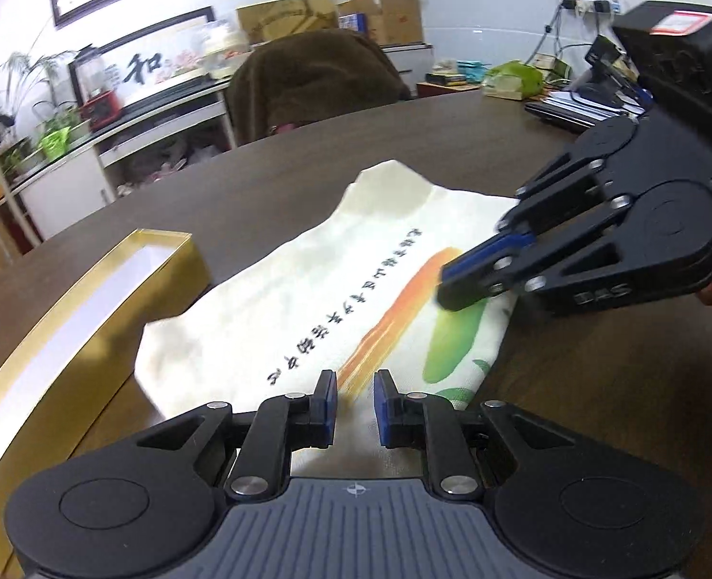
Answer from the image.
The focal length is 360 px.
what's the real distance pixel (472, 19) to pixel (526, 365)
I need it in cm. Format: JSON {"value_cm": 174.6}
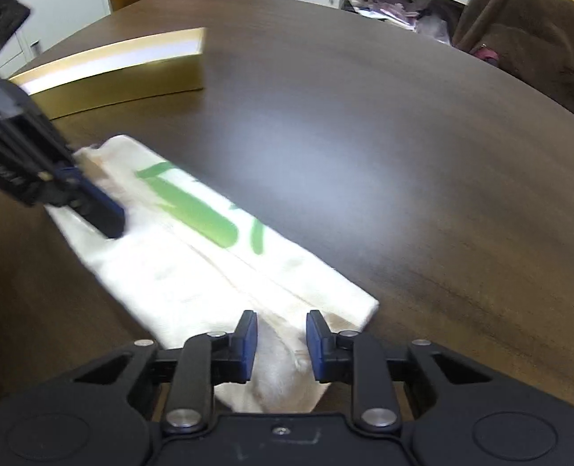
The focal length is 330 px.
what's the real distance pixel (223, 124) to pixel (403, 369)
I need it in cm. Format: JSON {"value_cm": 29.6}
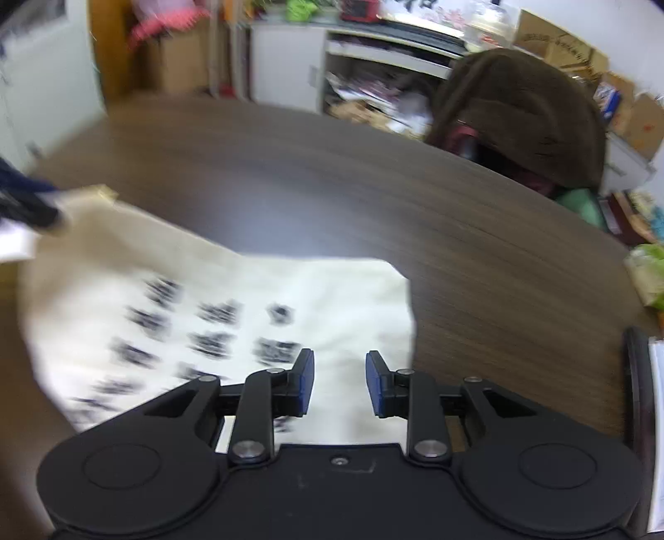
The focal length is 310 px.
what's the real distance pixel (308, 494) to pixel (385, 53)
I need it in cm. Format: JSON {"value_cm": 157.2}
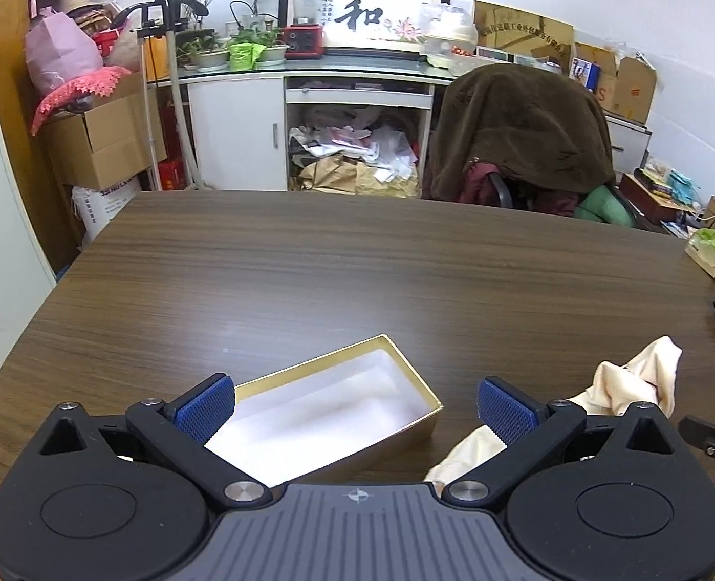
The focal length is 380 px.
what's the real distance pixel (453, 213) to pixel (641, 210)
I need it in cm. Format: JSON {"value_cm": 104.2}
